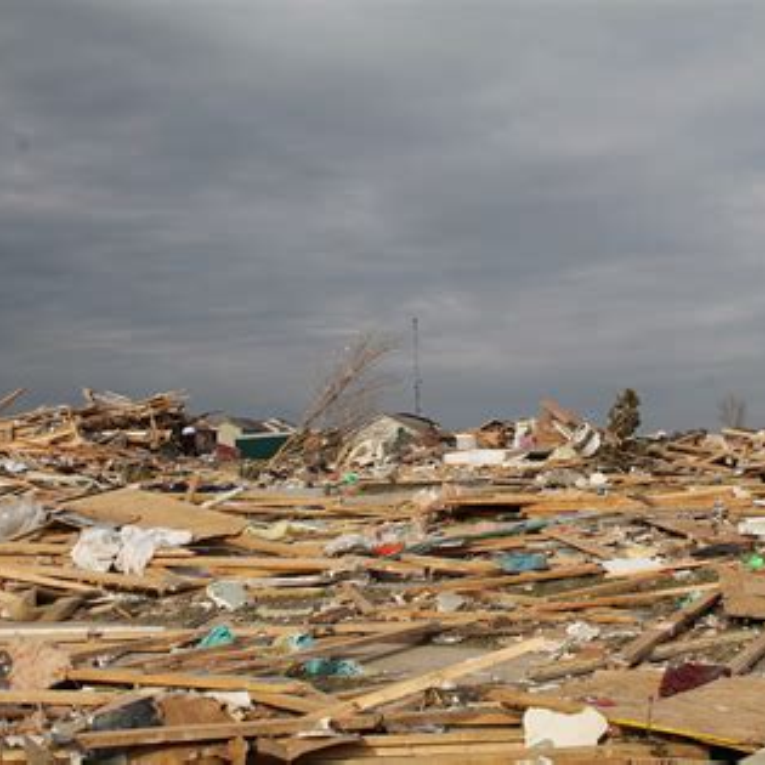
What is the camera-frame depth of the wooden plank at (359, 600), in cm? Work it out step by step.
Opposite edges: (340, 583), (373, 613)
Real size parallel to the image plane ≈ 41.3 cm
Size in the image = √((373 − 340)² + (613 − 583)²) = 45 px
Focal length ≈ 1040 px
Depth = focal length × real size / size in the image = 1040 × 41.3 / 45 = 954.5 cm
